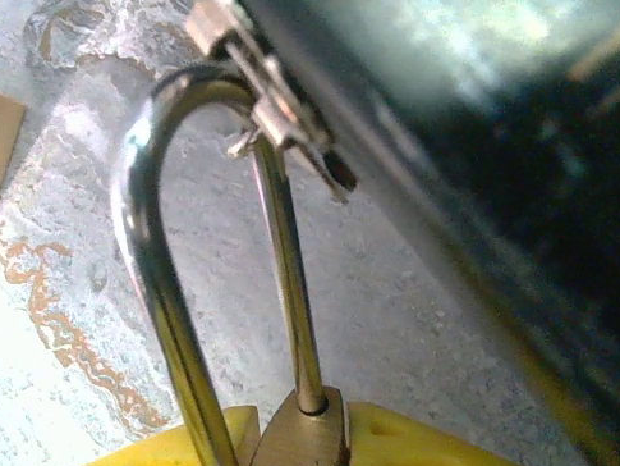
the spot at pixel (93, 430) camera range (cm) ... 11.9
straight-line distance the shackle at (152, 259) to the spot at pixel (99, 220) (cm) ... 8.6
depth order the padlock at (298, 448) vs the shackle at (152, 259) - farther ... padlock
